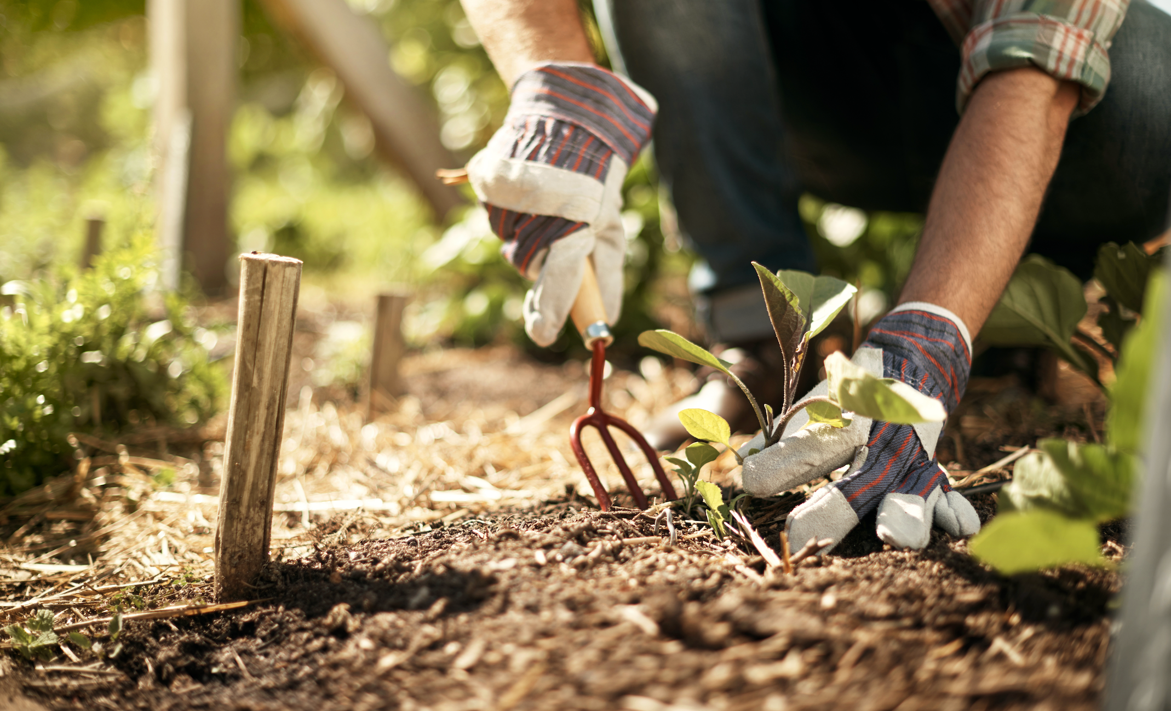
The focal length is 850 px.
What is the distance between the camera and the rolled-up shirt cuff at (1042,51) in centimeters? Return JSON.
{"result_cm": 61.3}
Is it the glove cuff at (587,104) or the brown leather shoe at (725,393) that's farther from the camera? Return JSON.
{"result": "brown leather shoe"}
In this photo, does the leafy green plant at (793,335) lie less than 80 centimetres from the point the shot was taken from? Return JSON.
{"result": true}
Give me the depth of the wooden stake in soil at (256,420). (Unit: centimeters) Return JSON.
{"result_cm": 52.0}
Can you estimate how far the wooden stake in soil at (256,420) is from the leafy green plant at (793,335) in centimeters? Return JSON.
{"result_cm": 34.5}
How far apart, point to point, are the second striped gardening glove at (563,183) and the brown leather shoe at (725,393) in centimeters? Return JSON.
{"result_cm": 31.6}
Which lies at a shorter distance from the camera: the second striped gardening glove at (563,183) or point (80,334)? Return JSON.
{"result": "second striped gardening glove at (563,183)"}
